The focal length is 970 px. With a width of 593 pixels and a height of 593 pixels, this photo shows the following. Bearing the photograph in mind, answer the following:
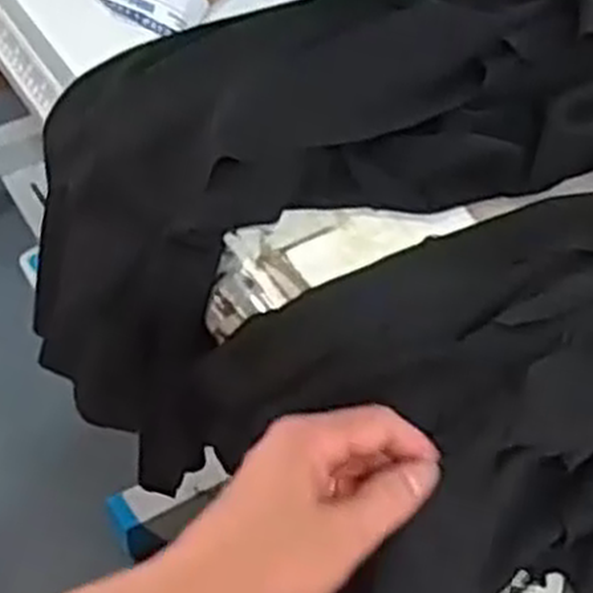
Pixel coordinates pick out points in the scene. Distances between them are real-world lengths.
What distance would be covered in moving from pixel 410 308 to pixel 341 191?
10.2cm

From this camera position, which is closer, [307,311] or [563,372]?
[563,372]

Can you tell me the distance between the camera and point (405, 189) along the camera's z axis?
600 mm

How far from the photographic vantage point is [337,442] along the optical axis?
1.316 feet

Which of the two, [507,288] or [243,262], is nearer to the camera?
[507,288]

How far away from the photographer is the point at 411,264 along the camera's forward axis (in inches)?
21.55

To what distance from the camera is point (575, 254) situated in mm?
529

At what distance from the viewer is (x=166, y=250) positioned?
0.575m

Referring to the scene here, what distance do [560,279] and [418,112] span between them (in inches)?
5.91

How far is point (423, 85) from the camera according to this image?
0.611m

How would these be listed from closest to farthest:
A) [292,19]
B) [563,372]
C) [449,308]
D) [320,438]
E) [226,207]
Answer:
[320,438] < [563,372] < [449,308] < [226,207] < [292,19]

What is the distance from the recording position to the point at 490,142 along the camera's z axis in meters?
0.610

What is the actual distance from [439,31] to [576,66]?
0.092 m

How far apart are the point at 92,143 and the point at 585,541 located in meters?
0.364

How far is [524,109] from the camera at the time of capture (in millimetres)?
636

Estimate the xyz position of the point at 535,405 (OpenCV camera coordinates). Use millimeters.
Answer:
(105, 48, 431)

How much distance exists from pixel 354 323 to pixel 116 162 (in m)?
0.176

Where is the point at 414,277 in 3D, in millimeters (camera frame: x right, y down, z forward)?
(65, -10, 539)

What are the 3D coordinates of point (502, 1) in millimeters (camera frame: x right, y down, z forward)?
(136, -195, 658)

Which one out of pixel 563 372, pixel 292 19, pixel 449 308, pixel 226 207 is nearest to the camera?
pixel 563 372

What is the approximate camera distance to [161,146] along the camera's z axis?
57.1 centimetres

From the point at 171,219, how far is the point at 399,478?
237 millimetres
